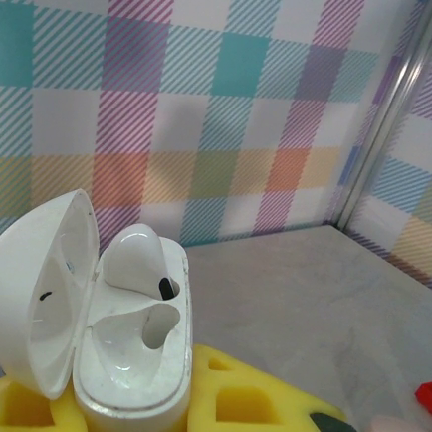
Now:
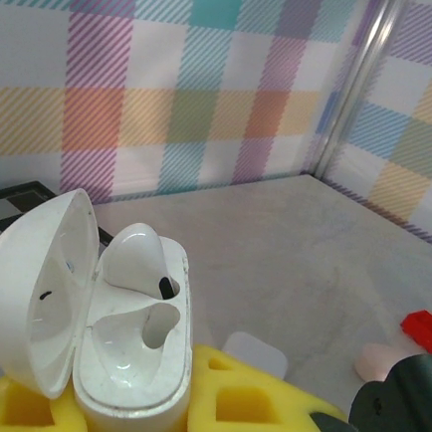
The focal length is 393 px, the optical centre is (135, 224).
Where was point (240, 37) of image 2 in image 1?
[260, 102]
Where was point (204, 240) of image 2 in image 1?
[221, 296]
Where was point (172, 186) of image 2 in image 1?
[193, 238]
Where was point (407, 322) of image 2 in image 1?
[421, 392]
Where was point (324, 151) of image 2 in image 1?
[347, 202]
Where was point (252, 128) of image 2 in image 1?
[273, 183]
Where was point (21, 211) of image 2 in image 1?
hidden
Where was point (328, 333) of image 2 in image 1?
[339, 400]
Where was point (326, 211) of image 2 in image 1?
[346, 266]
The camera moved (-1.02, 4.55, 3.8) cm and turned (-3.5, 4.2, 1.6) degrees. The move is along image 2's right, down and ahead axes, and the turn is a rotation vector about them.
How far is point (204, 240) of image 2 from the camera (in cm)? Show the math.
Same point in image 1: (221, 296)
Lens distortion: small
Corrected for the turn = (221, 296) rotated by (3.5, -4.2, -1.6) degrees = (192, 269)
Disparity in y = 269 − 240 = 29 px
Pixels from centre = 269 − 224 = 45 px
Depth = (focal length × move down − pixels from centre × move ahead) ÷ disparity = (393 × 4.55 − 45 × 3.8) ÷ 29 = (1788.15 − 171) ÷ 29 = 1617.15 ÷ 29 = 55.8 cm
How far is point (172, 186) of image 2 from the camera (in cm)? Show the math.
Same point in image 1: (193, 238)
Lens distortion: small
Corrected for the turn = (193, 238) rotated by (3.5, -4.2, -1.6) degrees = (164, 213)
Disparity in y = 213 − 186 = 27 px
Pixels from centre = 213 − 224 = -11 px
Depth = (focal length × move down − pixels from centre × move ahead) ÷ disparity = (393 × 4.55 − (-11) × 3.8) ÷ 27 = (1788.15 − (-41.8)) ÷ 27 = 1829.95 ÷ 27 = 67.8 cm
